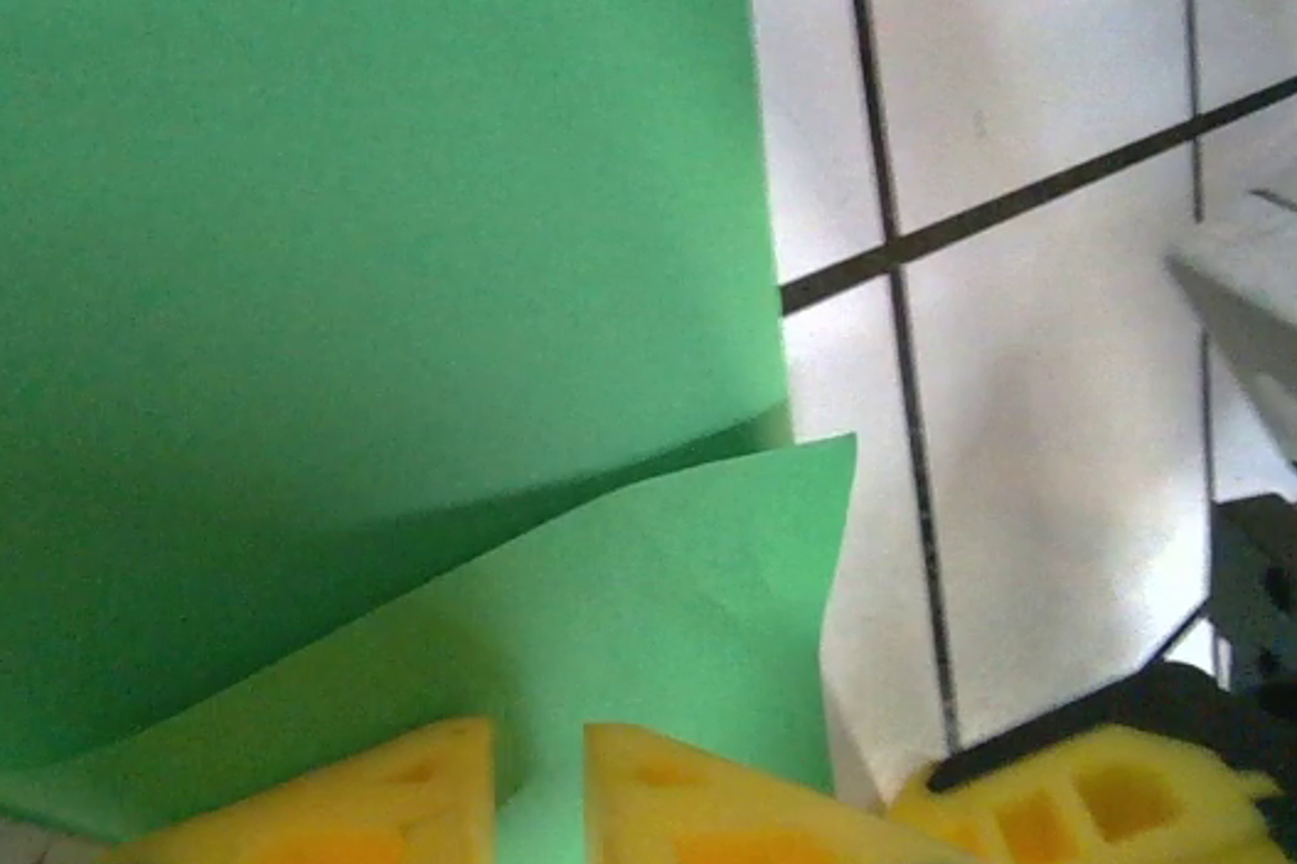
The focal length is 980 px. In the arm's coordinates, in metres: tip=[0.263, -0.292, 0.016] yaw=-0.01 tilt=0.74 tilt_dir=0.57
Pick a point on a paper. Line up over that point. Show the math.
Paper: pixel (230, 188)
Spot straight below the gripper: (503, 751)
Offset right in the picture ≈ -0.027 m
Offset up in the picture ≈ 0.054 m
Picture right, in the arm's axes = (cos(yaw), sin(yaw)) = (cos(-0.01), sin(-0.01)) = (1.000, -0.010)
Picture up, in the arm's axes = (-sin(yaw), cos(yaw)) = (0.010, 1.000)
Move = offset right × picture right + offset up × picture up = -0.027 × (1.000, -0.010) + 0.054 × (0.010, 1.000) = (-0.026, 0.054) m
Goal = tip + move = (0.263, -0.292) + (-0.026, 0.054) = (0.237, -0.238) m
Length of the move = √((-0.026)² + 0.054²) = 0.060 m
Lined up to begin with (within 0.02 m)? 0.060 ≥ 0.02, so no
